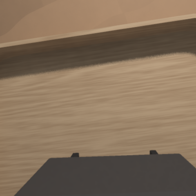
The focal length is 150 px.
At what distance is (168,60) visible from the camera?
0.583ft

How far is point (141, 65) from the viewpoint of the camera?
18.1 centimetres

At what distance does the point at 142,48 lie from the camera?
0.182 meters

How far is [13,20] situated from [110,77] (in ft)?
0.487

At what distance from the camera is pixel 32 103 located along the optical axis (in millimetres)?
196

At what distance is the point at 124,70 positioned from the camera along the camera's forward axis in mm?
184

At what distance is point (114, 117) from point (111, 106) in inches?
0.53

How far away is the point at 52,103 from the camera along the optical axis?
0.193 m

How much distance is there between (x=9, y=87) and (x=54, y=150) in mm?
98

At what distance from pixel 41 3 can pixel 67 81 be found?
4.30 inches

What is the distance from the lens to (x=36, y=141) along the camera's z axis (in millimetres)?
194

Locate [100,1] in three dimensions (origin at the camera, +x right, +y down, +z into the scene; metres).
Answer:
(0.004, -0.125, 0.194)

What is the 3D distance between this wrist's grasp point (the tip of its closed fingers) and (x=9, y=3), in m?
0.234

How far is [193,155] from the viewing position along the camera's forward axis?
0.170m

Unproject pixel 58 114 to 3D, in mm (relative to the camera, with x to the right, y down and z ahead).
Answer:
(-49, 20, 192)

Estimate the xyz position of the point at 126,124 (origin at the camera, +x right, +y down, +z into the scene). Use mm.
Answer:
(35, 32, 181)

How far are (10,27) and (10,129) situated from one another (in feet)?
0.433

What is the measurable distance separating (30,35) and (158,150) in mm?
218

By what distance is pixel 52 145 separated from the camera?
0.191 metres
